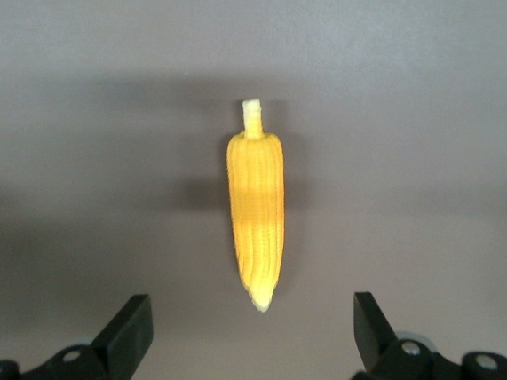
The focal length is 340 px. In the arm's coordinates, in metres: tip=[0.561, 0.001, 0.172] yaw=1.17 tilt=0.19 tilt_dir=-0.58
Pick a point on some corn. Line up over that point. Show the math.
Corn: at (255, 163)
Where the gripper would land: (267, 194)
Gap right in the picture ≈ -0.010 m
Gap up in the picture ≈ 0.027 m
Picture right, in the arm's axes = (cos(yaw), sin(yaw)) = (cos(1.17), sin(1.17)) = (0.390, 0.921)
Picture up, in the arm's axes = (-sin(yaw), cos(yaw)) = (-0.921, 0.390)
Move = gap right * picture right + gap up * picture up = -0.010 * (0.390, 0.921) + 0.027 * (-0.921, 0.390) = (-0.029, 0.001) m
New position = tip + move = (0.561, 0.001) + (-0.029, 0.001) = (0.532, 0.002) m
Length of the move = sqrt((-0.029)^2 + 0.001^2) = 0.029 m
Already lined up (within 0.02 m)? 0.029 >= 0.02, so no
